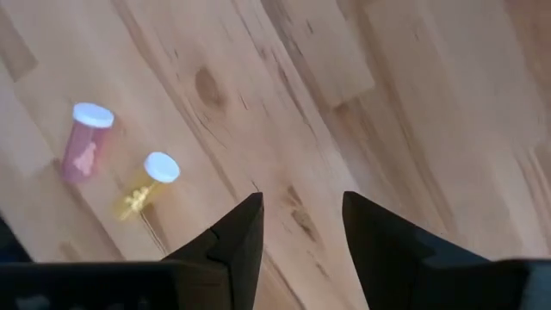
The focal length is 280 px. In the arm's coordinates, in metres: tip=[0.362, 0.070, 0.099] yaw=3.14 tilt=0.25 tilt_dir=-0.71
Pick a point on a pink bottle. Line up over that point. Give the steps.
Pink bottle: pixel (84, 142)
Spot straight below the gripper: (321, 152)
Offset right in the image ≈ -0.194 m
Offset up in the image ≈ 0.006 m
Image right, in the arm's axes = (cos(yaw), sin(yaw)) = (cos(3.14), sin(3.14)) = (-1.000, 0.002)
Image up, in the arm's axes = (-sin(yaw), cos(yaw)) = (-0.002, -1.000)
Move = offset right * image right + offset up * image up = -0.194 * (-1.000, 0.002) + 0.006 * (-0.002, -1.000) = (0.194, -0.006) m
Goal = tip + move = (0.362, 0.070) + (0.194, -0.006) = (0.556, 0.064) m
Length of the move = sqrt(0.194^2 + (-0.006)^2) = 0.194 m
Already lined up (within 0.02 m)? 0.194 >= 0.02, so no
